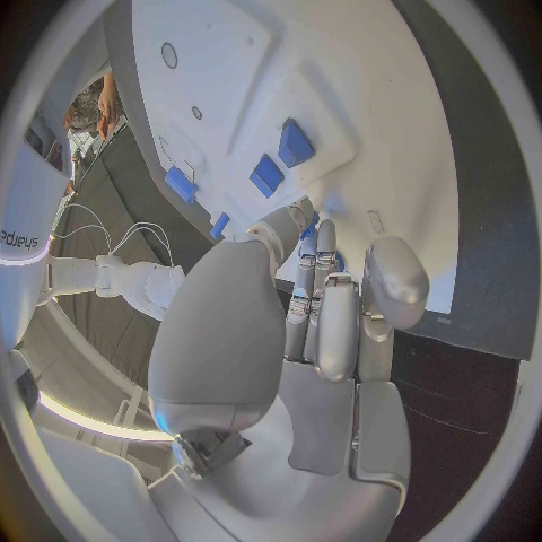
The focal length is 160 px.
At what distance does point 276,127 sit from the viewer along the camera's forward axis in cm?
8.4

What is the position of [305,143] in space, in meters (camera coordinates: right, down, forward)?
(0.019, -0.061, 0.079)

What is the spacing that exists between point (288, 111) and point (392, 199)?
7.9cm

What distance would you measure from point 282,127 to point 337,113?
34mm

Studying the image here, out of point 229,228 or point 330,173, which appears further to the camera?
point 229,228

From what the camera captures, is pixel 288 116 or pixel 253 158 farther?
pixel 253 158

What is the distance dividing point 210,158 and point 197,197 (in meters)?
0.165

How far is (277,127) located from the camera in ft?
0.274

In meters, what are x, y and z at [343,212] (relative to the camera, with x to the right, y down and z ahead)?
(0.057, -0.038, 0.114)

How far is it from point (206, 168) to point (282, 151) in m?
0.163

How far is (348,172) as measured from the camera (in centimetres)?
8.6

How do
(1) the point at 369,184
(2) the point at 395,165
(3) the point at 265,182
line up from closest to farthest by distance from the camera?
(2) the point at 395,165 → (1) the point at 369,184 → (3) the point at 265,182

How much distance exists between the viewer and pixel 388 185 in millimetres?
74

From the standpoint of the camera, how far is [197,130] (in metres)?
0.125

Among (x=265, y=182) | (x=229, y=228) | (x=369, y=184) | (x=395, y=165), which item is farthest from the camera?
(x=229, y=228)

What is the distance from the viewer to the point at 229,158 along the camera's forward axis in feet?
0.473

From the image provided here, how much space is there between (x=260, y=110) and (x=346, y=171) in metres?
0.068

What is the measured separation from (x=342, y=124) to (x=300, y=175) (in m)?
0.044

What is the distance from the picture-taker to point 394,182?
7.0 cm

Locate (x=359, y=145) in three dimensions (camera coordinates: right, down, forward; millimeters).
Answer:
(49, -57, 68)

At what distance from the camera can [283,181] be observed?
11.8 cm

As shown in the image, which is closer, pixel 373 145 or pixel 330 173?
pixel 373 145

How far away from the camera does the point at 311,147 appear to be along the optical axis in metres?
0.082
